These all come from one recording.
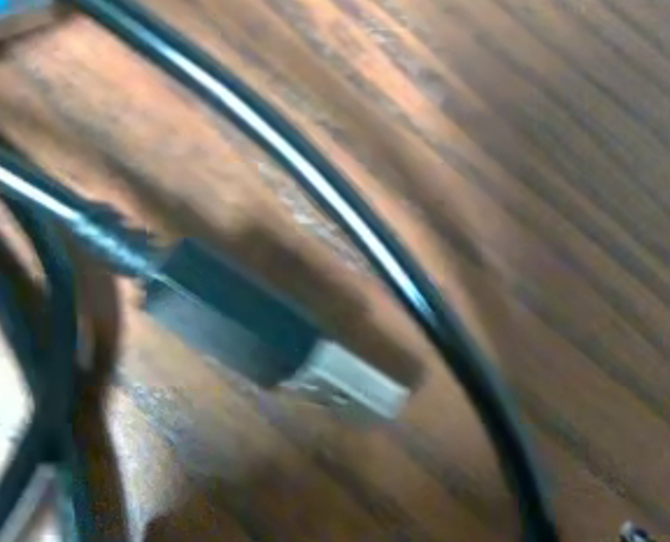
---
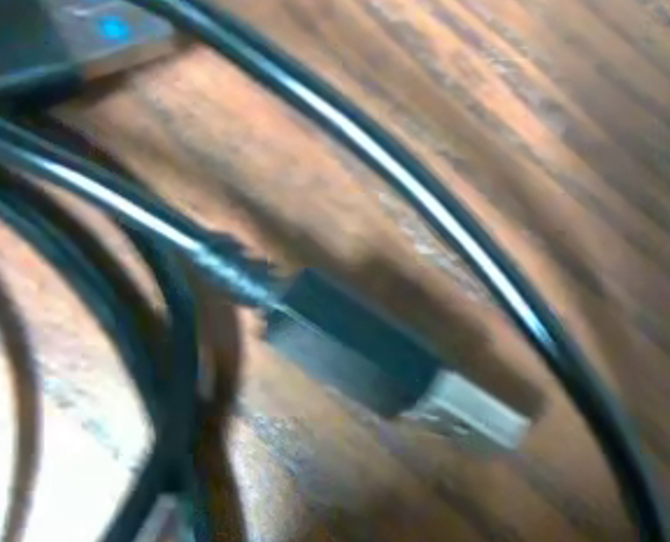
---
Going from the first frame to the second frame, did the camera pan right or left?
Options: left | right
left
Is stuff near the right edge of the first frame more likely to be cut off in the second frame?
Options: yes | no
yes
